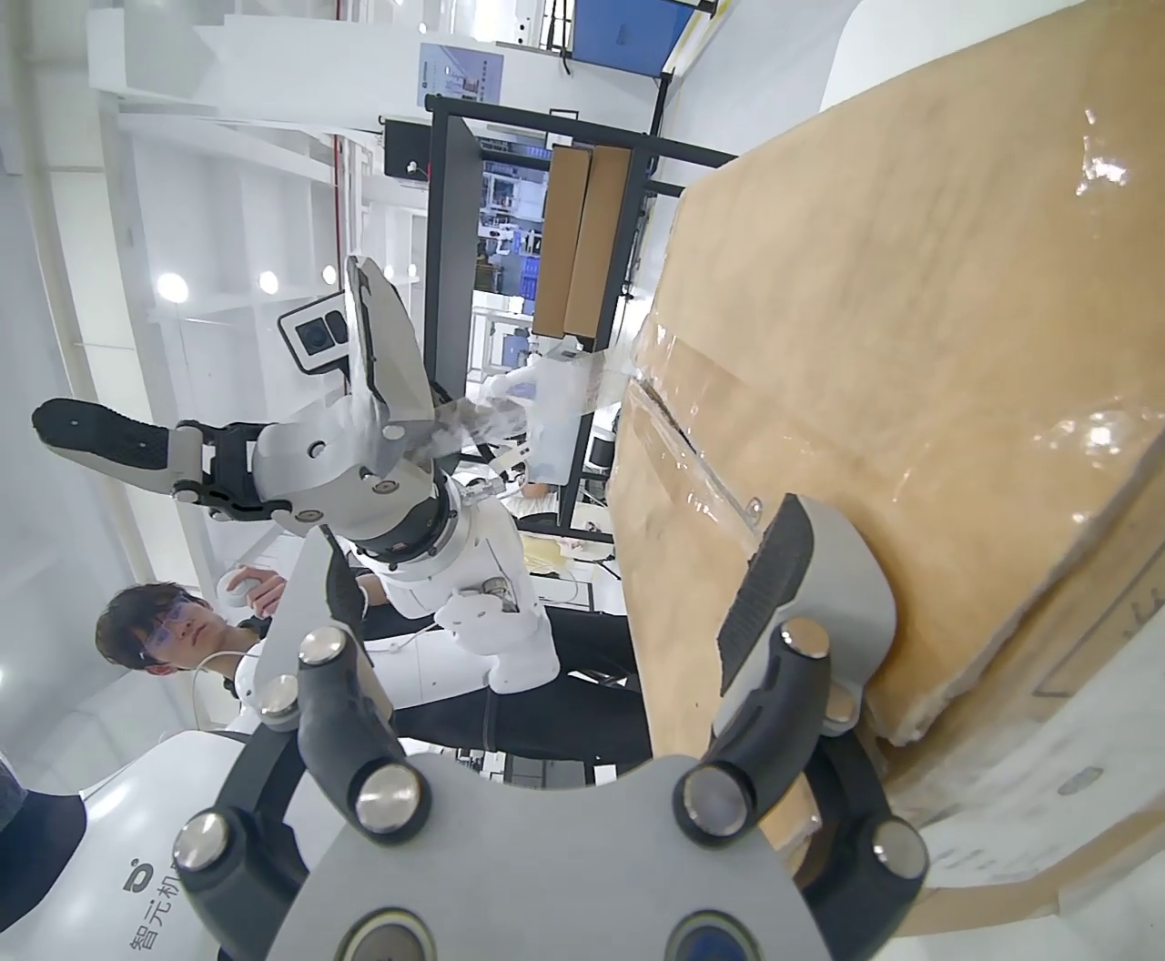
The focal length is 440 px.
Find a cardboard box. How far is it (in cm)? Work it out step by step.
Position in the image: (568, 161)
Endpoints: (546, 335), (572, 147)
Span in the image = √((572 − 546)² + (335 − 147)²) = 190 px
Physical span ≈ 30.4 cm
Distance from the camera = focal length × physical span ÷ span in the image = 440 × 30.4 ÷ 190 = 70.4 cm
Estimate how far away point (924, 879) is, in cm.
5.7
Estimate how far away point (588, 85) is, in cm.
302.1
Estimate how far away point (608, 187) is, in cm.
71.2
